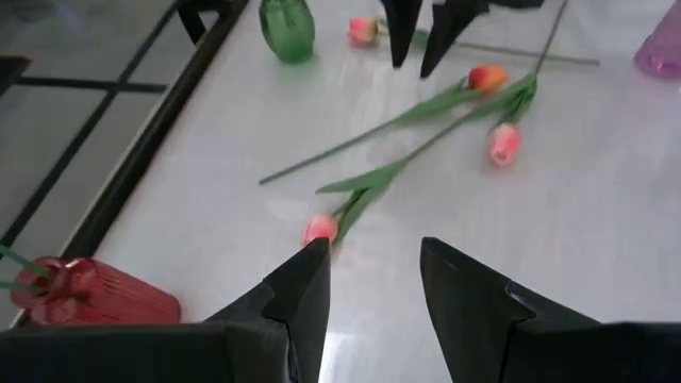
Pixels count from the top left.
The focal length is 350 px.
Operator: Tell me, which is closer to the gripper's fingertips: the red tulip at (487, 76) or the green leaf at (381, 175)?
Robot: green leaf
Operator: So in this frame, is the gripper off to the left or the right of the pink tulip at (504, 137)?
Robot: left
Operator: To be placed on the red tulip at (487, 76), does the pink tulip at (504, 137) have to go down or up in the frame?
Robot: up
